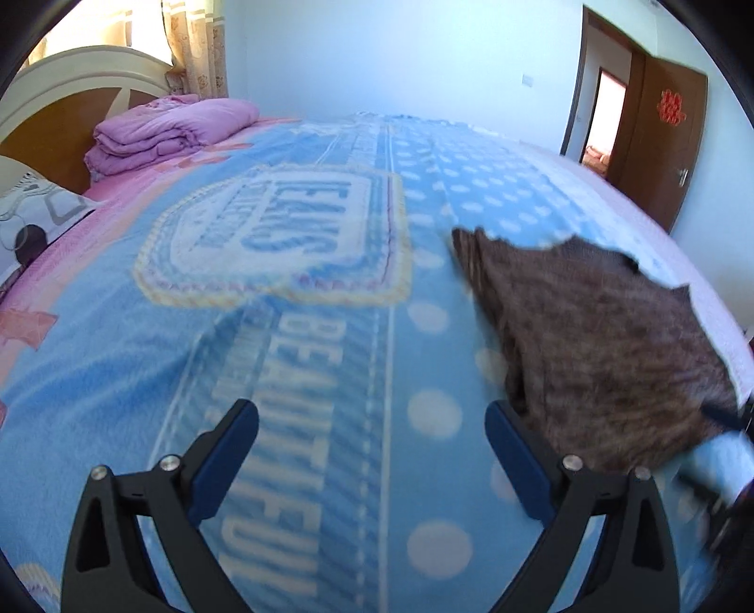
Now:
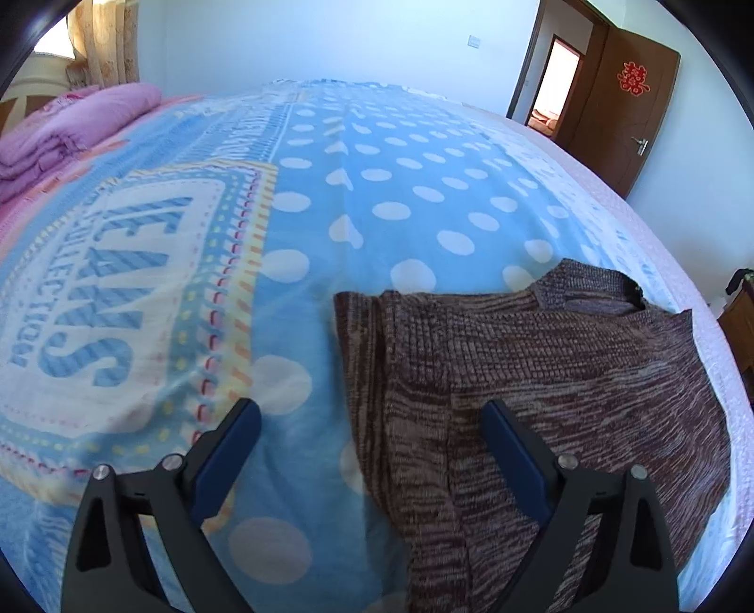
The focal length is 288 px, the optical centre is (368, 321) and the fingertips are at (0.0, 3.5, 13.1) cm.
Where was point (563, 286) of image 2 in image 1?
[574, 250]
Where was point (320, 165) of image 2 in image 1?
[426, 178]
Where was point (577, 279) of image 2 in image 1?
[587, 250]
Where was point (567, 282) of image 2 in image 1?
[579, 249]
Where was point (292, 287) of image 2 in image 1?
[427, 228]
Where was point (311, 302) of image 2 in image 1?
[438, 235]
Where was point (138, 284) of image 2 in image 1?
[327, 217]
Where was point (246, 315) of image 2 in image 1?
[407, 233]
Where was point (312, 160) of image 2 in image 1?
[420, 175]
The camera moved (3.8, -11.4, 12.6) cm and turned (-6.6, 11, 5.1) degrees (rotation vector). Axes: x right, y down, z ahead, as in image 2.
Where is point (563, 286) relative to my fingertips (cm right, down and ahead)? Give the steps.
Same point in image 1: (574, 250)
Lens distortion: too large to triangulate
Depth ≈ 17.6 cm
Right of the camera ≈ 14.4 cm
Down from the camera ≈ -2.6 cm
Offset = (right, down, depth) − fingertips = (14.4, -2.6, 17.6) − (0.0, 3.5, 13.1) = (14.4, -6.1, 4.5) cm
Would the fingertips close on that exact spot? no
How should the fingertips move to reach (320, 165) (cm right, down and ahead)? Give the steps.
Same point in image 1: (426, 178)
Lens distortion: too large to triangulate
Depth ≈ 25.0 cm
Right of the camera ≈ -4.6 cm
Down from the camera ≈ -15.2 cm
Offset = (right, down, depth) − fingertips = (-4.6, -15.2, 25.0) − (0.0, 3.5, 13.1) = (-4.6, -18.7, 11.9) cm
Would the fingertips close on that exact spot? no
